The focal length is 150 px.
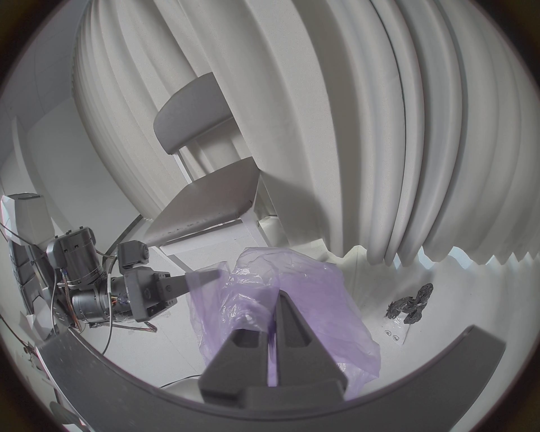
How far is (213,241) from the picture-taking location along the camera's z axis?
0.348m

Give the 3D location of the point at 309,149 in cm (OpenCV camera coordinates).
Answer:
(11.1, -18.8, 37.7)

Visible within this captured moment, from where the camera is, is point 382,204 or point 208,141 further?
point 208,141

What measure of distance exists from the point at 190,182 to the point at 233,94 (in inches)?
18.40

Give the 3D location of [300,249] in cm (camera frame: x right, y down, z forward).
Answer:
(15.0, 15.7, 69.5)

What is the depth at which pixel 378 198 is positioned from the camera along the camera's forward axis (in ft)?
1.068

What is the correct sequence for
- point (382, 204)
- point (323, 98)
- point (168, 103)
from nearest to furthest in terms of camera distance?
point (323, 98)
point (382, 204)
point (168, 103)

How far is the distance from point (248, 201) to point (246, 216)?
0.116 ft

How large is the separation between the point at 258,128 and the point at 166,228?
352 millimetres

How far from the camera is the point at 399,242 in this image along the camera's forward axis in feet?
1.150

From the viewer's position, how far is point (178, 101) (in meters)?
0.401

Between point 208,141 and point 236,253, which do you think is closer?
point 208,141

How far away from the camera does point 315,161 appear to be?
383 millimetres

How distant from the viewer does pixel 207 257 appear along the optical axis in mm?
865

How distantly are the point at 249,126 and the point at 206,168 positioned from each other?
0.417 metres

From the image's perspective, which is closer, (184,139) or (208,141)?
(184,139)

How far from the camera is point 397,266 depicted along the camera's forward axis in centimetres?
43.3

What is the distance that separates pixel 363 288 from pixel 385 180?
0.391 metres

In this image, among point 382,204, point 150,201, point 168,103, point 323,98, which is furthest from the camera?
point 150,201

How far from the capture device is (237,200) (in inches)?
11.29

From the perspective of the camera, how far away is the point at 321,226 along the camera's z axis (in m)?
0.559

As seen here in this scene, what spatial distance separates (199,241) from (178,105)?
0.519 m

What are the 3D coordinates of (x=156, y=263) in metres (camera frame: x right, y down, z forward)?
(-0.984, 0.408, 1.031)
